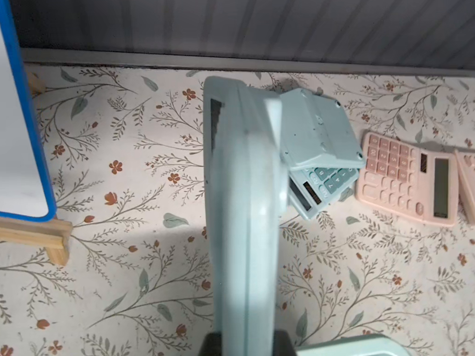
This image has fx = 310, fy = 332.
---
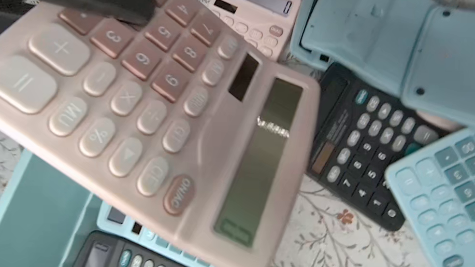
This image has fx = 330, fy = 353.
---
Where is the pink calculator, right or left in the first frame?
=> right
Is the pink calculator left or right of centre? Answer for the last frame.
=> left
